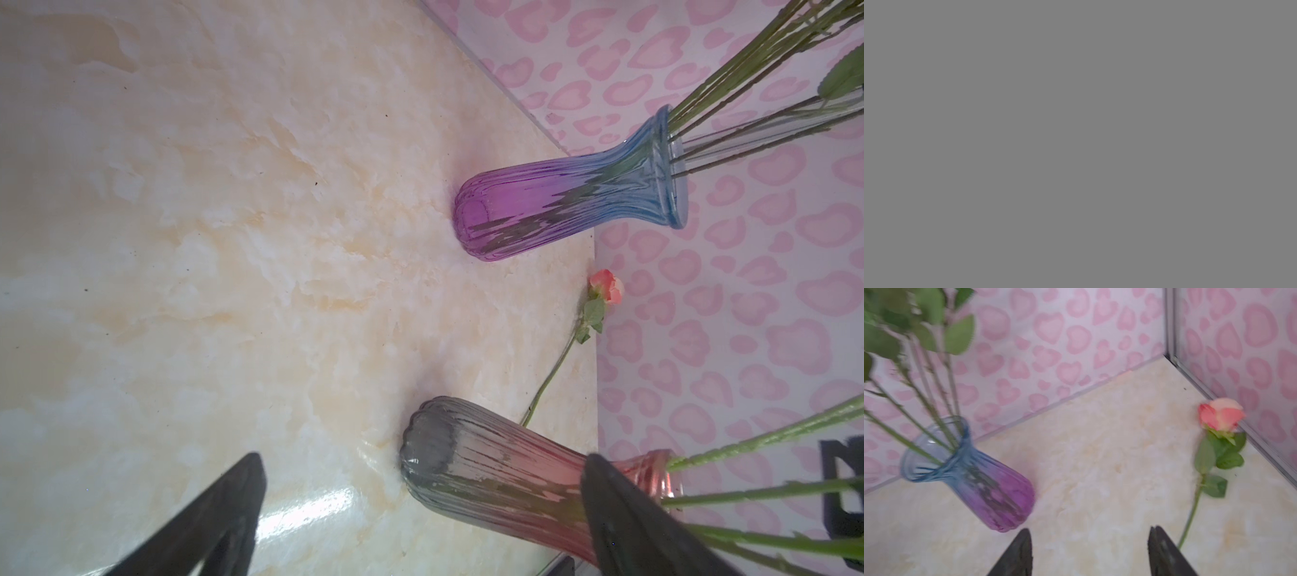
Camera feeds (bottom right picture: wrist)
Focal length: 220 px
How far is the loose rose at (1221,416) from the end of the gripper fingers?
about 39.9 centimeters

